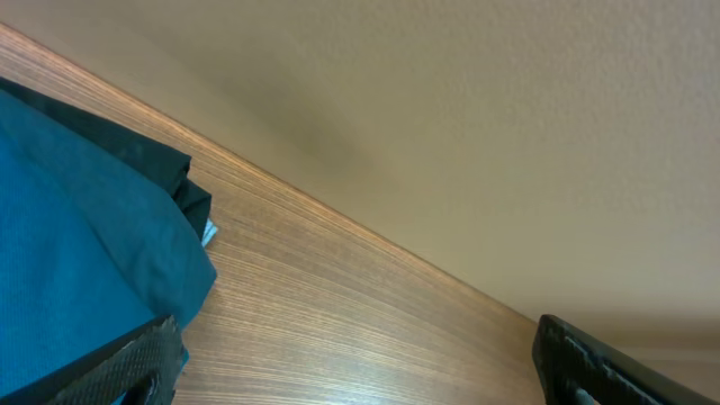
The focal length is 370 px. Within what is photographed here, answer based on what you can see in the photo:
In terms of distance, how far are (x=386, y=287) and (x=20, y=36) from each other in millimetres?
477

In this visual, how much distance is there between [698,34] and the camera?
21.8 centimetres

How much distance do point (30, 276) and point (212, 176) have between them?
0.793 feet

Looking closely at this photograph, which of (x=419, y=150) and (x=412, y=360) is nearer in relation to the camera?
(x=419, y=150)

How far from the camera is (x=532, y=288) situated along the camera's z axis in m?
0.657

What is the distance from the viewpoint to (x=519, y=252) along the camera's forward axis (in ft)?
1.748

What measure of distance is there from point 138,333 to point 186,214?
0.823 feet

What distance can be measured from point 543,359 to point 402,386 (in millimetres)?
459

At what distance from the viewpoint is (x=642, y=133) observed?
0.294 metres

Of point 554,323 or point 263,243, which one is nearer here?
point 554,323

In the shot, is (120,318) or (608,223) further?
(608,223)

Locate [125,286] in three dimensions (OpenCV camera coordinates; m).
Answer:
(-0.137, 0.048, 0.210)

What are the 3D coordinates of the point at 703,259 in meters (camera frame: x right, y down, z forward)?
(0.440, 0.072, 0.464)

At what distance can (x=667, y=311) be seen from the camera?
0.649 meters

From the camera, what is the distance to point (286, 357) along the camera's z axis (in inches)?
15.46

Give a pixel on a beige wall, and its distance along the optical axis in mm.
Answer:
(474, 113), 303 mm

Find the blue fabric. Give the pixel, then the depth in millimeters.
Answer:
[79,248], 187 millimeters

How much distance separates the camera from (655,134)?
0.961ft

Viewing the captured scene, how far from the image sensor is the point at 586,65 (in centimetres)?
24.8
